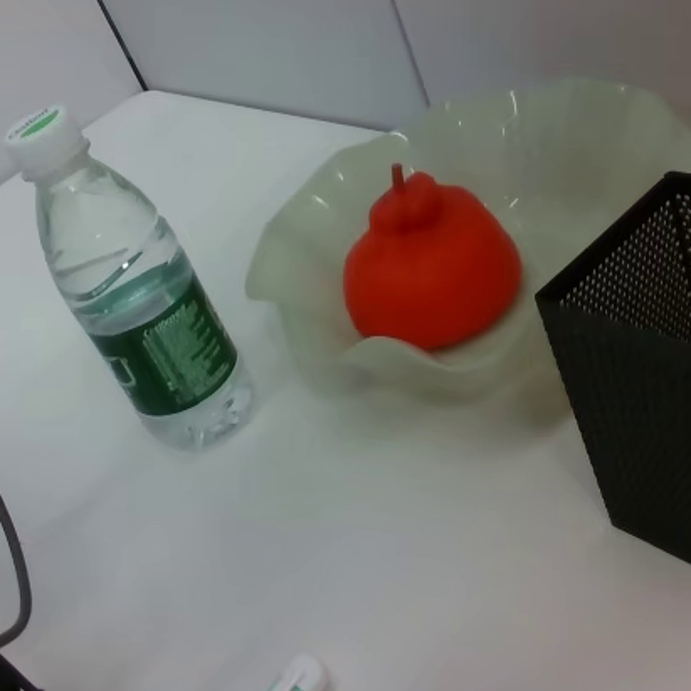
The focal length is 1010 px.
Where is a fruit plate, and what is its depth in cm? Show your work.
Position in the image: (559, 158)
Opposite edges: (323, 382), (608, 83)
Size in the image = √((608 - 323)² + (382 - 83)²) = 413 px
True size ≈ 20.1 cm
Depth = focal length · true size / size in the image = 1010 · 20.1 / 413 = 49.2 cm
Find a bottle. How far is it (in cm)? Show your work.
Position in the image: (118, 261)
Opposite edges: (30, 114), (218, 439)
Size in the image = √((218 - 30)² + (439 - 114)²) = 375 px
True size ≈ 17.6 cm
Depth = focal length · true size / size in the image = 1010 · 17.6 / 375 = 47.4 cm
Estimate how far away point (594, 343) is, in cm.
30.6
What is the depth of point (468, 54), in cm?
58.1
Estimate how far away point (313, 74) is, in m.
0.721
